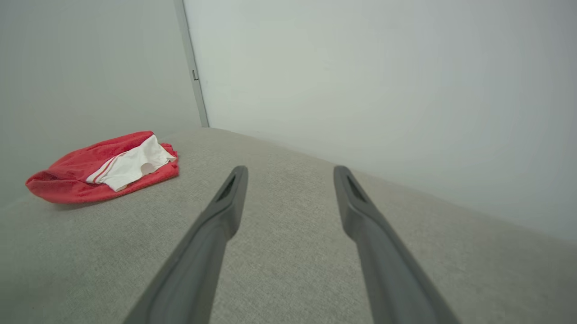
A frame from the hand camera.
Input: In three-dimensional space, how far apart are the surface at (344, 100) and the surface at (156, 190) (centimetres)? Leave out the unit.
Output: 44.4
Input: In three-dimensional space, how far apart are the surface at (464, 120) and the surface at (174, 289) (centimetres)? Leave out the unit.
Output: 52.7
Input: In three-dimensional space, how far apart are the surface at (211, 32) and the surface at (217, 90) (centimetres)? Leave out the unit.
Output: 18.7
